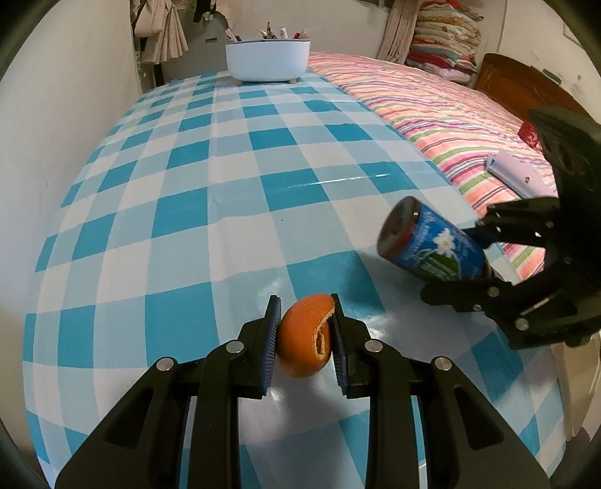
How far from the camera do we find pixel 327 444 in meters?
0.097

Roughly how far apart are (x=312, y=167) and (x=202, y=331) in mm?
195

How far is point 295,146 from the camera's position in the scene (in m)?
0.269

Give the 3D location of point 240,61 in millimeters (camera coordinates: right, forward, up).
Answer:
(-143, 394, 432)

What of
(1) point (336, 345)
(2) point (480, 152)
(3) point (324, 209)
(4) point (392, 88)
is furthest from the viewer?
(4) point (392, 88)

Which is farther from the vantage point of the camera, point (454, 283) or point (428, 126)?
point (428, 126)

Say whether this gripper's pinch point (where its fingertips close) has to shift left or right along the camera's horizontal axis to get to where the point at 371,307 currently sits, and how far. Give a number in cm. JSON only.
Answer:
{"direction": "right", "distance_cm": 4.8}

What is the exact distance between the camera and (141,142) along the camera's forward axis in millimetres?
285

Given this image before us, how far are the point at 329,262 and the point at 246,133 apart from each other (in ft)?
0.749

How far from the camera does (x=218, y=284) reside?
0.512 ft

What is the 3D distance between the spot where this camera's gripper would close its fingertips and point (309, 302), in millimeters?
31

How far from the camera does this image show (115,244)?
169 millimetres

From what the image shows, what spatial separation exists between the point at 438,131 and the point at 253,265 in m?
0.427

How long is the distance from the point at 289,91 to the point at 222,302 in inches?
18.16

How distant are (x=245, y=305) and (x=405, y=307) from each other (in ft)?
0.370

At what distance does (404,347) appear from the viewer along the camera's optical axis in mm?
134

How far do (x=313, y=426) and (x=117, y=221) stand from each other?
0.254 m

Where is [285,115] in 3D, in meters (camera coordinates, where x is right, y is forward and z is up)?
(-0.027, 0.332, 0.215)

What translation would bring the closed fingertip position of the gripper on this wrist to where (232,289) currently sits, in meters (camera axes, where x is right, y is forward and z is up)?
(-0.048, 0.024, 0.006)

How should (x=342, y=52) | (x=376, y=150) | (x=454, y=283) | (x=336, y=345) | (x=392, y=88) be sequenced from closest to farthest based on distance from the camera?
(x=336, y=345), (x=454, y=283), (x=376, y=150), (x=392, y=88), (x=342, y=52)

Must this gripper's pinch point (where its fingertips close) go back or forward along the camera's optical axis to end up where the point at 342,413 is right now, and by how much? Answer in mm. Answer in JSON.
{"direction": "back", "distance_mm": 21}

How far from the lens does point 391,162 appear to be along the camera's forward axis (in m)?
0.263

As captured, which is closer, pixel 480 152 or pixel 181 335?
pixel 181 335

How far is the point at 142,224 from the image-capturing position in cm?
18.5

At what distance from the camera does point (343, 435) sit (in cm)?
10.1

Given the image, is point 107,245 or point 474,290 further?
point 107,245

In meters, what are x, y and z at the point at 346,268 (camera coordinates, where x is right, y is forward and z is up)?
(0.033, 0.170, -0.015)
